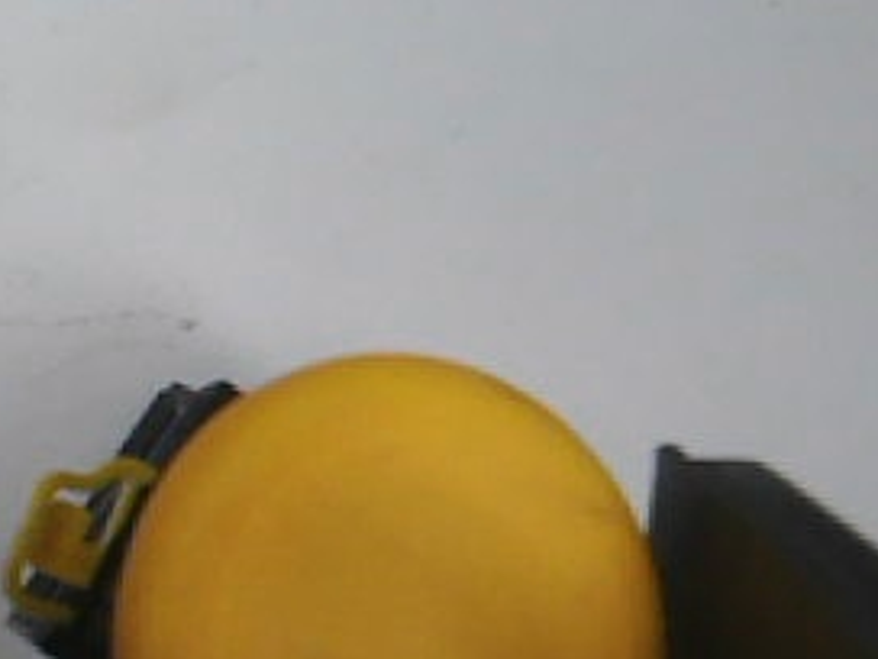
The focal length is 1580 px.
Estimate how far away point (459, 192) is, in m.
0.195
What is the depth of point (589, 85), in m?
0.202
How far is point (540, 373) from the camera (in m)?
0.193
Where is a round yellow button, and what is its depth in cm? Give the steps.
Pixel: (388, 654)
Edge pixels: (114, 650), (660, 650)
Apparent size = 660 − 114 = 546 px
Actual size ≈ 3.8 cm
Distance = focal length × actual size ÷ apparent size = 1580 × 3.8 ÷ 546 = 11.0 cm
